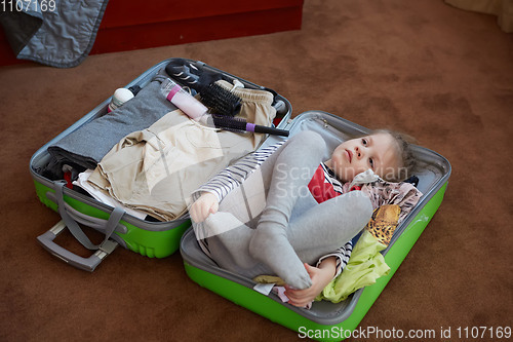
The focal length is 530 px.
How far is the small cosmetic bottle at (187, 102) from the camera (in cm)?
154.2
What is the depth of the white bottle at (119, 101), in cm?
156.7
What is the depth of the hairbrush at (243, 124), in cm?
148.7
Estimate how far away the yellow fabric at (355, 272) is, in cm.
116.0
